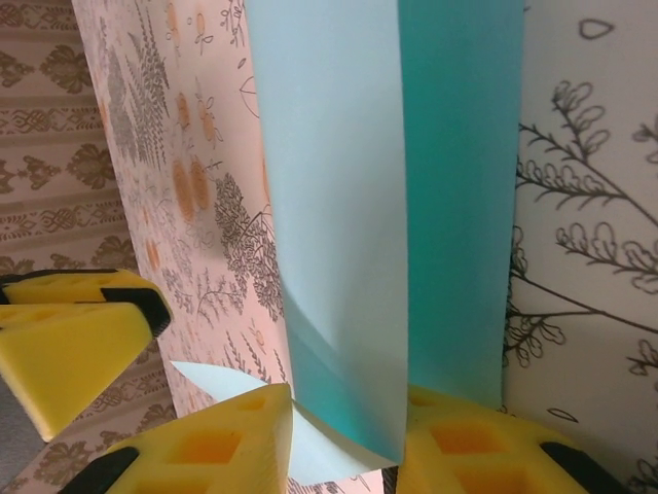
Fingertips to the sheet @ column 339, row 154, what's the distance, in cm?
~5.8cm
